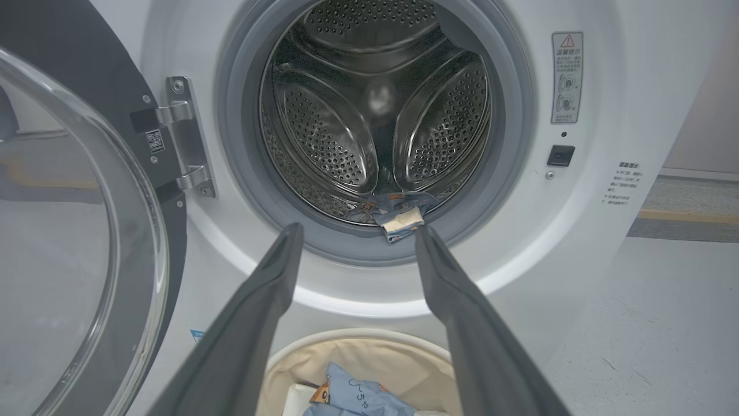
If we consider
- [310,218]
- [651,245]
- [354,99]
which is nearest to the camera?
[310,218]

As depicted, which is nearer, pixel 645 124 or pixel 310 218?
pixel 645 124

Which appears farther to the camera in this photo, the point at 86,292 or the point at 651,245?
the point at 651,245

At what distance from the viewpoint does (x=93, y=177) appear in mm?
207

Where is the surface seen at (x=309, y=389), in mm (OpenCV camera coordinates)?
(-90, 289, 430)

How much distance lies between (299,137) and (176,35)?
0.42 metres

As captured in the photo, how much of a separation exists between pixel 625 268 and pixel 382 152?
0.90 metres

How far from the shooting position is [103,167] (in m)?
0.21

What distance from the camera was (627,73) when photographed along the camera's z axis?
0.24m

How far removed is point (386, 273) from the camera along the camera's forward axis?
1.320ft

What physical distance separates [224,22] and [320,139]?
42.1cm

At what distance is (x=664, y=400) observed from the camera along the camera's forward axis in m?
0.54

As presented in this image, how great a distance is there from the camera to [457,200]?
1.223 ft

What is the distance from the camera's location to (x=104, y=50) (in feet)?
0.71

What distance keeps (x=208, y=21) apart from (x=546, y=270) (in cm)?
45.7

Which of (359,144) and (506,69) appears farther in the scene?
(359,144)

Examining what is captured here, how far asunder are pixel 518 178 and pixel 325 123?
18.34 inches

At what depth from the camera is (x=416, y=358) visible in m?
0.41

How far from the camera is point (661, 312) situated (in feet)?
2.45

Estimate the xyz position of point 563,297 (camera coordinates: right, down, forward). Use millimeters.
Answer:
(254, 126, 364)

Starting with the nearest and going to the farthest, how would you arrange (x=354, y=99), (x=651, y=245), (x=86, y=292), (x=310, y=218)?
(x=86, y=292) → (x=310, y=218) → (x=354, y=99) → (x=651, y=245)

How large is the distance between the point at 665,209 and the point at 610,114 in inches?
45.79

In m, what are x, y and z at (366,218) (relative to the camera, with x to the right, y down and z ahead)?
(-0.002, 0.026, 0.432)
